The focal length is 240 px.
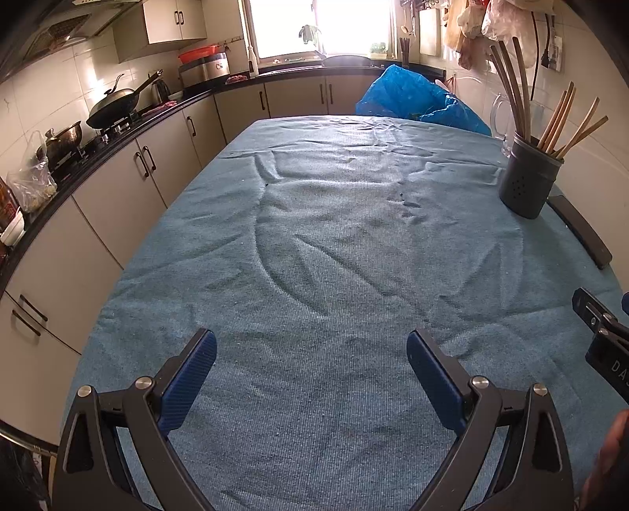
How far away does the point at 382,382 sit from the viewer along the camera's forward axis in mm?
137

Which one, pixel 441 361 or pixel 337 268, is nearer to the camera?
pixel 441 361

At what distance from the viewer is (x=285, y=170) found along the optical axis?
1.052ft

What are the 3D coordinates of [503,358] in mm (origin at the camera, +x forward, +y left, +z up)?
(130, -145, -72)

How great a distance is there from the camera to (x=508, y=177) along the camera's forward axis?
0.23m

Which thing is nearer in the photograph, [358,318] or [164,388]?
[164,388]

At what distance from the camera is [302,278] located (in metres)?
0.20

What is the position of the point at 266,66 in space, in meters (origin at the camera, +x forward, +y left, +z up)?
(1.438, 0.368, 1.581)

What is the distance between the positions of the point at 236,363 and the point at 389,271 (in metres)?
0.14

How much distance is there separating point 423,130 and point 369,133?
0.14 meters

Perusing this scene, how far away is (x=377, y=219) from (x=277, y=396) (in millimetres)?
187

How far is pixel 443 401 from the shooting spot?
6.8cm

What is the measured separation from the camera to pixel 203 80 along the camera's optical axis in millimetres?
1079

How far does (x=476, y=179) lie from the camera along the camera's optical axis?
11.41 inches

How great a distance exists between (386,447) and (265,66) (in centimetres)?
218.2

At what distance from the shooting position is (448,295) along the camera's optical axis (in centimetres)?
17.4

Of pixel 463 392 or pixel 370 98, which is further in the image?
pixel 370 98

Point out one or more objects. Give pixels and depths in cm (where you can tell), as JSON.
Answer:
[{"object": "wok", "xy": [114, 108]}, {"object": "blue plastic bag", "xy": [417, 100], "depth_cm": 62.9}]
